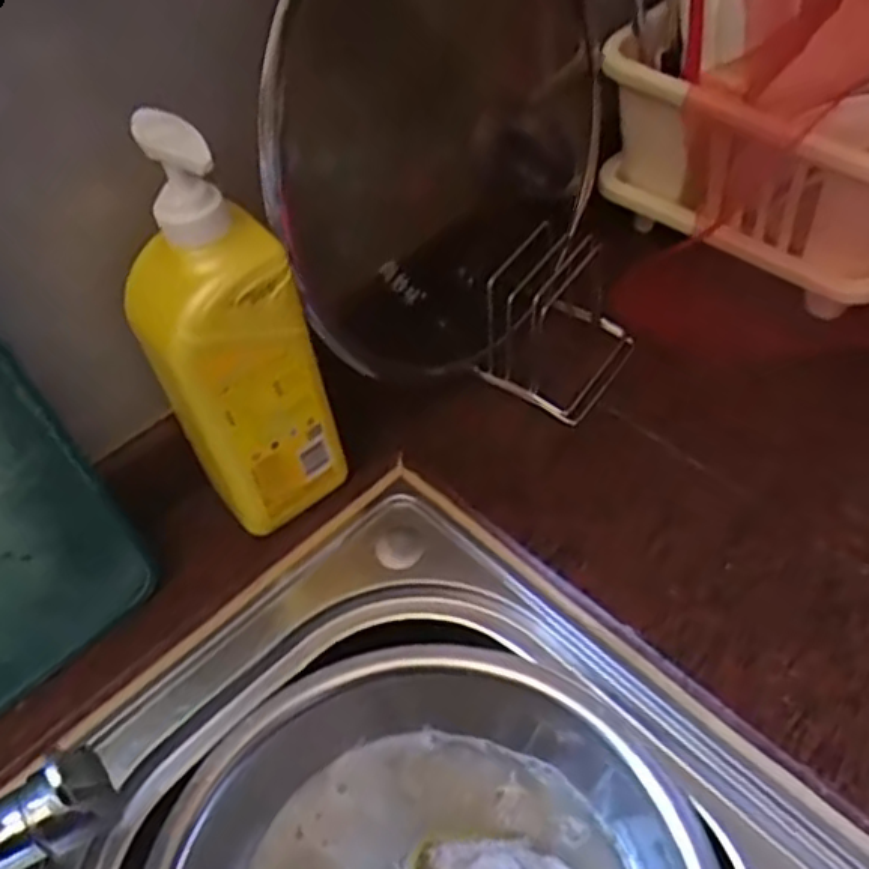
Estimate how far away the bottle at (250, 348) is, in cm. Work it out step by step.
Opposite edges: (131, 114), (325, 497)
True size ≈ 25.2 cm
Apparent size = √((325 - 131)² + (497 - 114)²) = 429 px
Focal length ≈ 840 px
Distance = focal length · true size / apparent size = 840 · 25.2 / 429 = 49.3 cm
